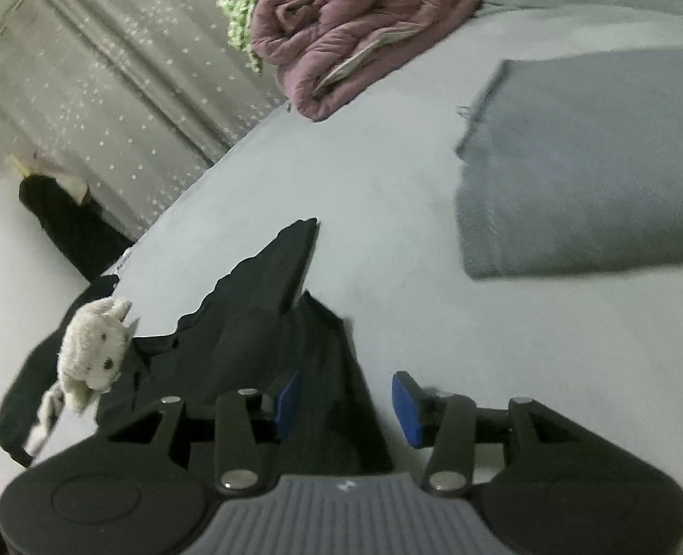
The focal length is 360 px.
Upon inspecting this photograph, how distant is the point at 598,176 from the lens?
0.124m

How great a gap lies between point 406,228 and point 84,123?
97.52 inches

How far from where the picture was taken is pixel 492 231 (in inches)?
6.58

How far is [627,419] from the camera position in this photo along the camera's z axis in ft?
0.303

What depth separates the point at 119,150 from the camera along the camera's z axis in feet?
6.201

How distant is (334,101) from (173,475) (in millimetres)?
676

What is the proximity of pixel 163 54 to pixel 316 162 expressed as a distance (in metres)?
1.949

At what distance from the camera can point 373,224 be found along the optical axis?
0.932 feet

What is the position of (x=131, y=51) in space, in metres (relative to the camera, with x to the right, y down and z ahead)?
(-1.268, -1.387, 1.539)

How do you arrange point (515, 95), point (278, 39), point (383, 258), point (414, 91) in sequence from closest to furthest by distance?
point (515, 95)
point (383, 258)
point (414, 91)
point (278, 39)

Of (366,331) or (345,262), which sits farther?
(345,262)

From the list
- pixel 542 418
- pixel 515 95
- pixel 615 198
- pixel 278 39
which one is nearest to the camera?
pixel 542 418

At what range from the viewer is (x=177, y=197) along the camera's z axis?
2165mm

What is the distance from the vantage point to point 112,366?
488 millimetres

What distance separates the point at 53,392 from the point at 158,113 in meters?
1.806

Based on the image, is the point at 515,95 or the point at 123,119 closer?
the point at 515,95

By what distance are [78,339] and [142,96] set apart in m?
1.947

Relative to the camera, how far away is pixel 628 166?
0.113 m

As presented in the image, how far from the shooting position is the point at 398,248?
0.800 ft

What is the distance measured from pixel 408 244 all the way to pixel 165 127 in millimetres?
2219

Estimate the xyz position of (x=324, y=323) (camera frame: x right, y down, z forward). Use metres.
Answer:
(-0.011, 0.029, 0.224)

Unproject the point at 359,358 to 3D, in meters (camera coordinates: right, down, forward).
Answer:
(0.011, 0.047, 0.203)

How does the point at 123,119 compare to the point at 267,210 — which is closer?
the point at 267,210
